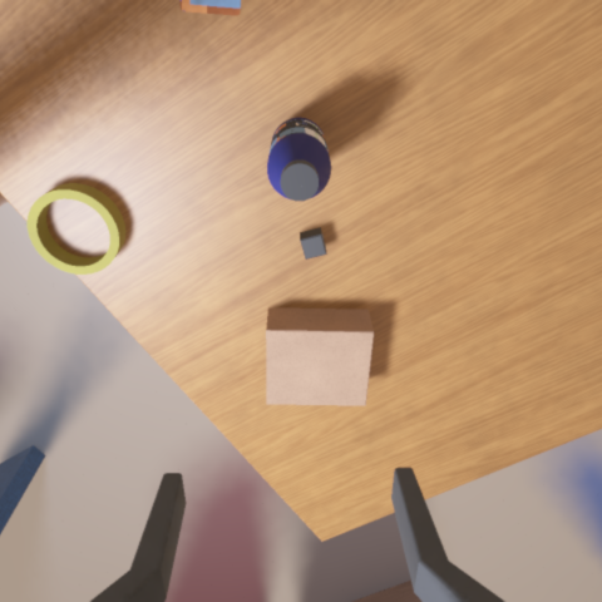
Quick check: fingertips to the cube seen at (312, 243), along the approach axis, how far? Round it.
about 16 inches
Quick check: fingertips to the box seen at (317, 356), along the approach axis, how far? Round it.
about 15 inches
Quick check: fingertips to the bottle, along the approach axis, how far? Round it.
about 12 inches
Quick check: fingertips to the surface at (196, 158), along the approach axis, how far? Round it.
about 17 inches
Quick check: fingertips to the surface at (243, 112), along the approach axis, how far? Round it.
about 17 inches
Quick check: fingertips to the surface at (390, 28), along the approach axis, how far? Round it.
about 16 inches
quick check: the bottle left or right of the tool tip
right
Aligning with the surface at (390, 28). Lateral correction? Vertical correction? Round it.
4 inches right / 5 inches up
